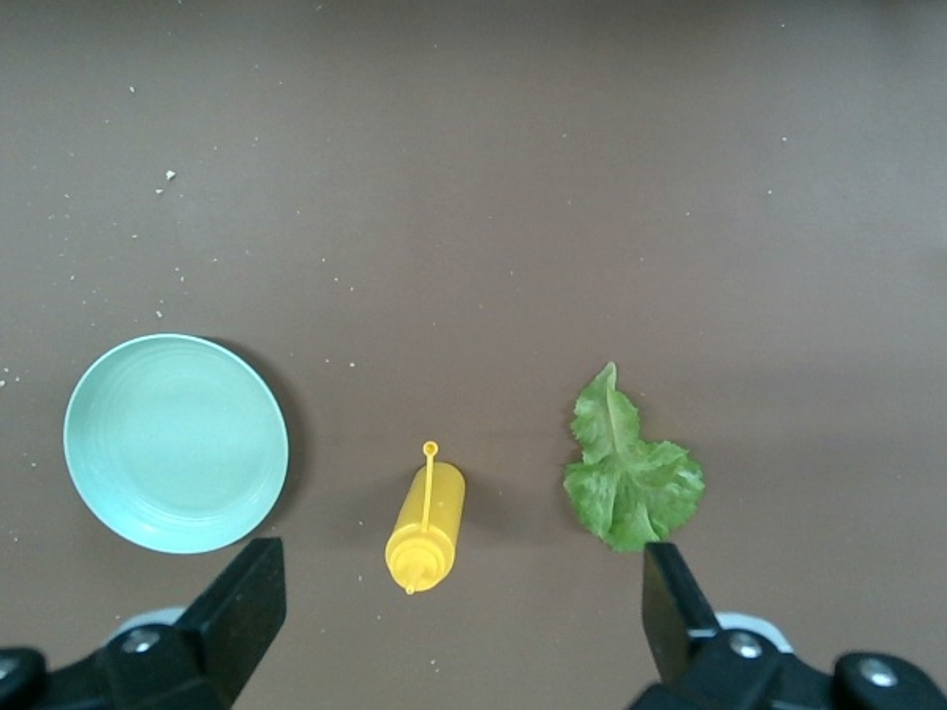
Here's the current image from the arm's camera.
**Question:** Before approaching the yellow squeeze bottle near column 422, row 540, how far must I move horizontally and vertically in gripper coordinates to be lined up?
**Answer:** Left 4.6 cm; down 10.7 cm

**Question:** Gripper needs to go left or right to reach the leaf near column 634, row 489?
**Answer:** Right

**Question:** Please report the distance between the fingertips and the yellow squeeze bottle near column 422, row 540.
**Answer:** 26.3 cm

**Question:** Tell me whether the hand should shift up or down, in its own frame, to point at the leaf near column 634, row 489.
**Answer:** Down

